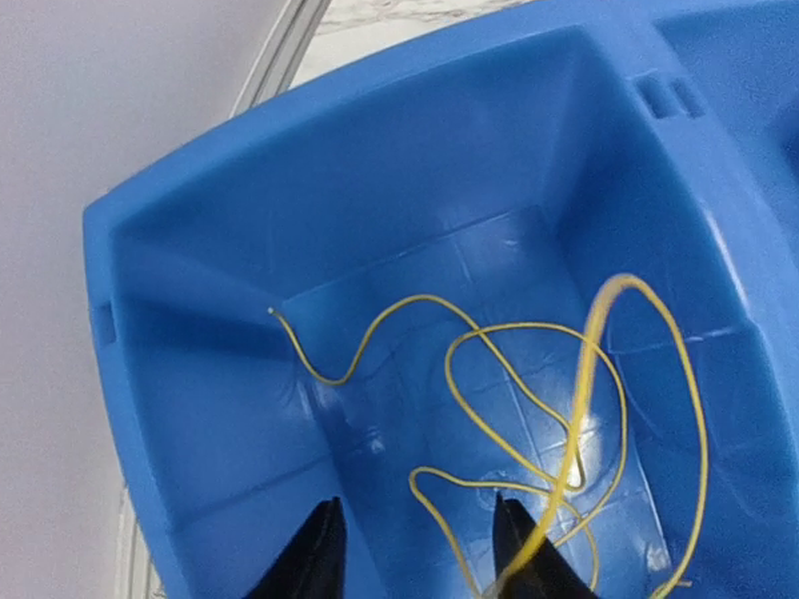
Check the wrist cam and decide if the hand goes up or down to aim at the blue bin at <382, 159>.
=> Up from the camera's view.
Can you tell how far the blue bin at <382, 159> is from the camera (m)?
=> Roughly 0.123 meters.
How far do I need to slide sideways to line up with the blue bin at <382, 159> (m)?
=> Roughly 0.011 meters left for the blue bin at <382, 159>.
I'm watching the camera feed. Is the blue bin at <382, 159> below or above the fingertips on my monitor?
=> The blue bin at <382, 159> appears above the fingertips in the picture.
